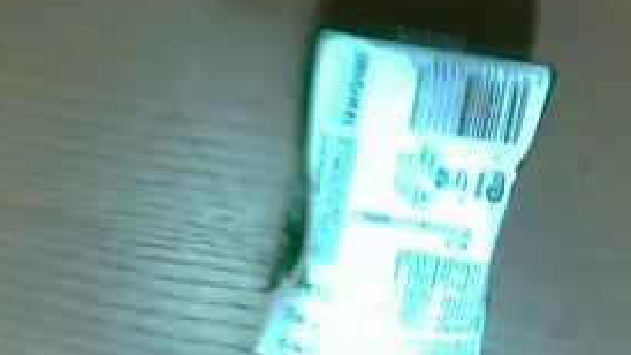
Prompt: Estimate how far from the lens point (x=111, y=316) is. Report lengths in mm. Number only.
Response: 223

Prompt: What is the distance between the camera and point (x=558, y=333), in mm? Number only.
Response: 220

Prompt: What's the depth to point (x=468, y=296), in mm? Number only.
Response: 182

